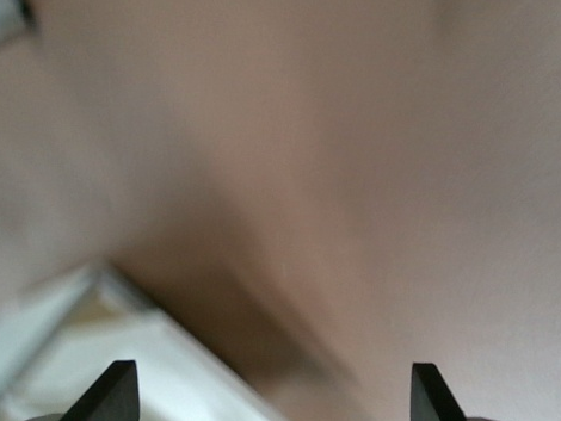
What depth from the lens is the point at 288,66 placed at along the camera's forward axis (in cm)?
25.1

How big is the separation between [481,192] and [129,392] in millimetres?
201

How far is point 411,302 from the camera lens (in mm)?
338

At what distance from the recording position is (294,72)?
25.2 cm

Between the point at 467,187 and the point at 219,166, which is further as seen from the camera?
the point at 219,166

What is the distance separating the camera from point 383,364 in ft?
1.350

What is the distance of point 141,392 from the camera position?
19.10 inches

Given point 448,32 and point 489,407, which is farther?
point 489,407

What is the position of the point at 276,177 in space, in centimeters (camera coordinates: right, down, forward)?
(-0.3, -2.2, 31.2)

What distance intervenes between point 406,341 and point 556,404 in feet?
0.401

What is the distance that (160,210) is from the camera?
0.400 metres

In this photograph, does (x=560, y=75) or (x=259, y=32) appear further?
(x=259, y=32)

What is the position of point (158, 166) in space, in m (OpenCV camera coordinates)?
(-0.093, -0.034, 0.360)

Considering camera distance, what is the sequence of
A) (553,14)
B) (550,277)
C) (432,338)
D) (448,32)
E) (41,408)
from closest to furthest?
(553,14), (448,32), (550,277), (432,338), (41,408)

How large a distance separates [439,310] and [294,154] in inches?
6.18

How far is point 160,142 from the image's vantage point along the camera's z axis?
0.340 metres

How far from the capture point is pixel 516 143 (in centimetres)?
22.3

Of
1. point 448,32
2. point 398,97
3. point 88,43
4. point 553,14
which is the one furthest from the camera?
point 88,43

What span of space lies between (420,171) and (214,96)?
133 millimetres

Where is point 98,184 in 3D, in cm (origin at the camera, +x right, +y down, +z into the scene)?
(-16.0, -2.3, 41.4)

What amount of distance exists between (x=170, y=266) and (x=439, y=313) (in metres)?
0.258

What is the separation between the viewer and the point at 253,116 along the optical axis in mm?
285

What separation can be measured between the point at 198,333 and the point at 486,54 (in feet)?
1.442
